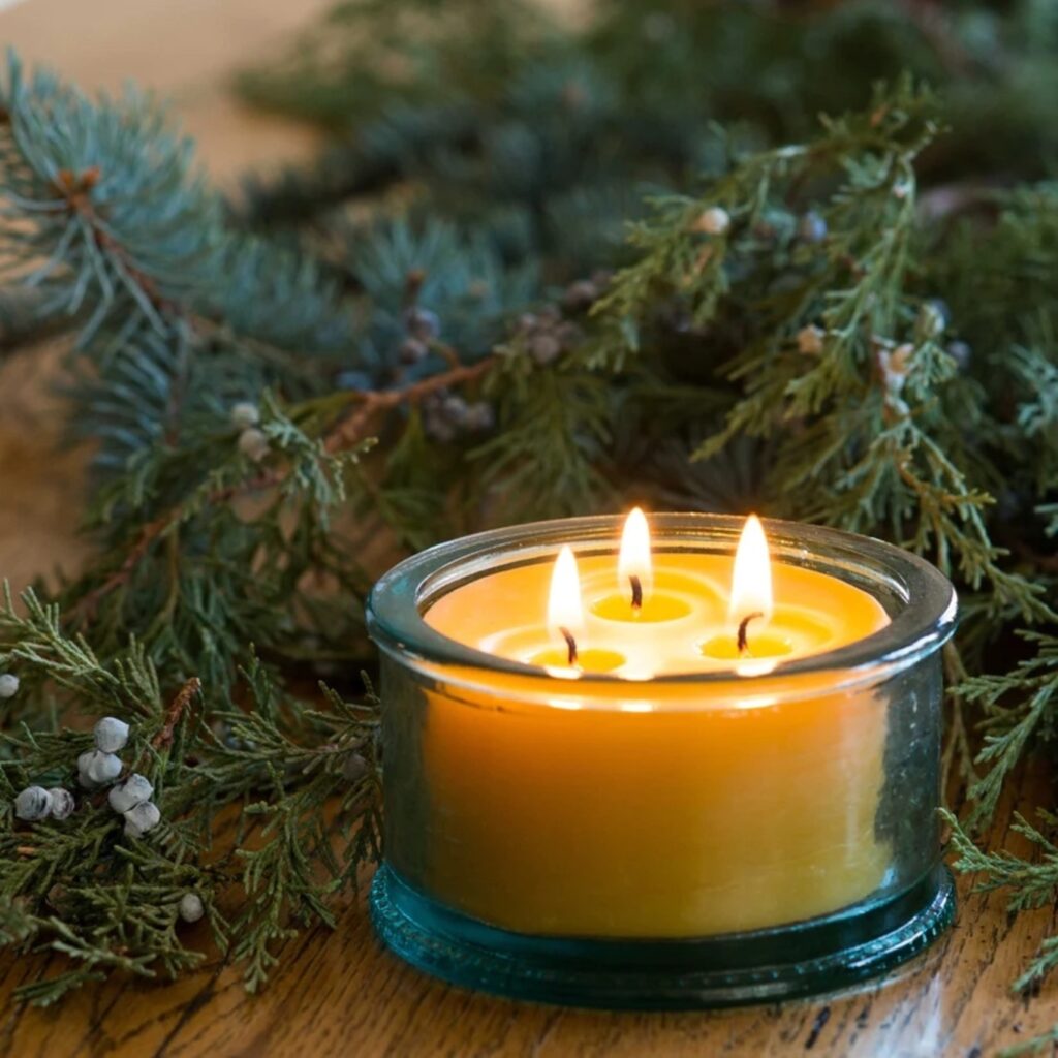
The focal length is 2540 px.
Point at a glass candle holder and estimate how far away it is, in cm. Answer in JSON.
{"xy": [660, 789], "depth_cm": 56.0}
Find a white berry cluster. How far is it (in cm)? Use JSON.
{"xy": [109, 773], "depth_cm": 61.5}
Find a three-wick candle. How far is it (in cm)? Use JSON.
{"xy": [656, 749], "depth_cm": 55.8}
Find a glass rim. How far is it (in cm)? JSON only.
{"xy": [666, 536], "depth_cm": 65.8}
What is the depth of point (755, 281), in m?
0.800
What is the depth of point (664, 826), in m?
0.562
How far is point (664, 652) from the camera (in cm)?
59.5
